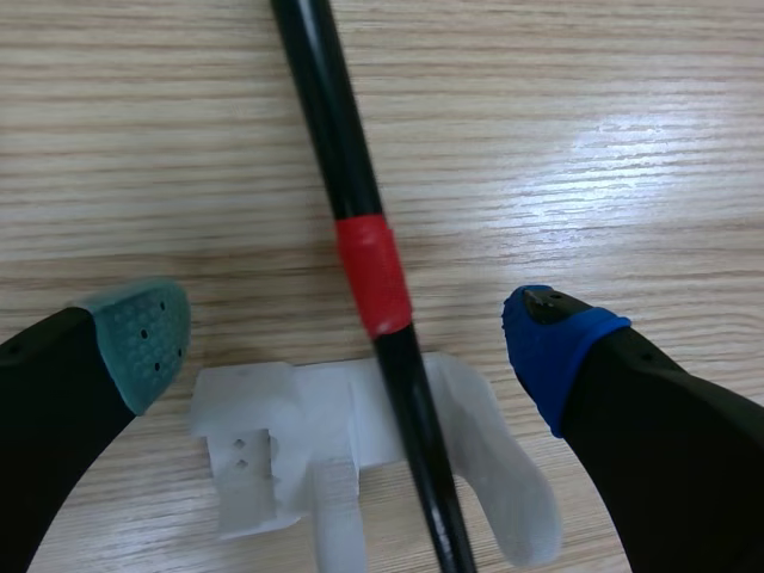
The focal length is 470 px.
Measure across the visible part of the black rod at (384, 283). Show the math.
Actual span ≈ 1.3 cm
Edge pixels: (352, 292), (403, 278)
Apparent span = sqrt((403 - 352)^2 + (292 - 278)^2) = 53 px
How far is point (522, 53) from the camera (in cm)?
12.4
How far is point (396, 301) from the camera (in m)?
0.116
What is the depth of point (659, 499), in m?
0.076
